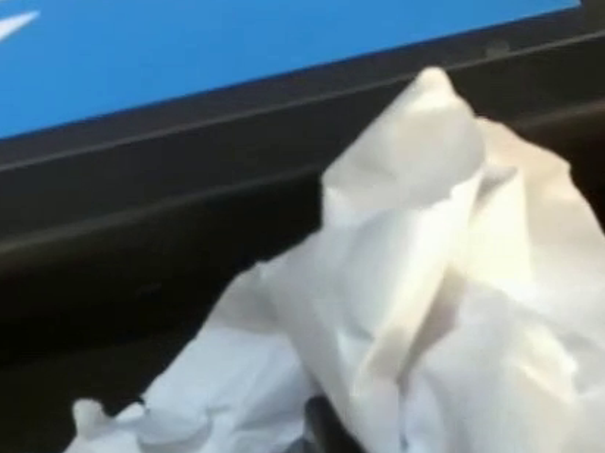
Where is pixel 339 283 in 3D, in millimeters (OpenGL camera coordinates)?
(5, -8, -142)

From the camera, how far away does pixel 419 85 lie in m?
0.15

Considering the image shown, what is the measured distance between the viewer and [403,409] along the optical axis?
0.454 feet

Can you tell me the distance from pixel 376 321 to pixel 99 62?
8.2 cm

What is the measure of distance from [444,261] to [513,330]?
12 millimetres

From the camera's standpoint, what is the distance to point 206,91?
0.18 meters

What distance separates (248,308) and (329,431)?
2.2cm

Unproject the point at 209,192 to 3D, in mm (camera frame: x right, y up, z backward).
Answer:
(-15, 5, -172)

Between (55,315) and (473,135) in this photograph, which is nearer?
(473,135)

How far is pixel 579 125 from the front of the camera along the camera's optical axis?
0.571ft

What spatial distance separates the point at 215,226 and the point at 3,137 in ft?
0.14

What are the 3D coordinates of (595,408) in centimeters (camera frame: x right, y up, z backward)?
(3.5, -2.2, -13.4)

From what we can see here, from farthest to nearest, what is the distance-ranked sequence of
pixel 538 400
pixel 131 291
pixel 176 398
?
pixel 131 291
pixel 176 398
pixel 538 400

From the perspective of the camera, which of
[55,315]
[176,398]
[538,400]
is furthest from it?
[55,315]

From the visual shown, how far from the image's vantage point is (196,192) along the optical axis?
0.17 metres

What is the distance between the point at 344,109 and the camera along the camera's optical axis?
17.8 cm

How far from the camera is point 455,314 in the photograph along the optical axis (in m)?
0.14

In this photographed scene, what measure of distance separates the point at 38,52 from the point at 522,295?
0.10 meters

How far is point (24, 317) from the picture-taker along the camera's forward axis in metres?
0.18

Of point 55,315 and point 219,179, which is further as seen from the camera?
point 55,315

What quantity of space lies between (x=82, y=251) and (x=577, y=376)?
8.0 centimetres

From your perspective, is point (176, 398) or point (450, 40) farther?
point (450, 40)

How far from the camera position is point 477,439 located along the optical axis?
13.0 cm
